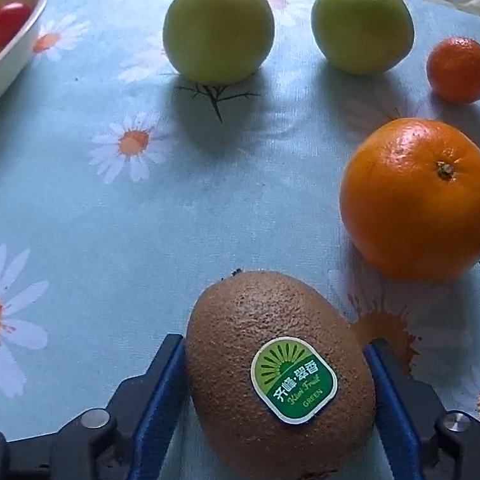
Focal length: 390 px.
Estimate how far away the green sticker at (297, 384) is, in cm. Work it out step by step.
Actual size ≈ 2.1 cm
Edge pixels: (261, 346), (320, 409)
Size in the image = sqrt((320 - 261)^2 + (409 - 346)^2) = 86 px
Distance from the camera = focal length * actual size / size in the image = 390 * 2.1 / 86 = 9.5 cm
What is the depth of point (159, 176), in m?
0.155
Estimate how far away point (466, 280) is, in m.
0.144
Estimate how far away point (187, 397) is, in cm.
11.8
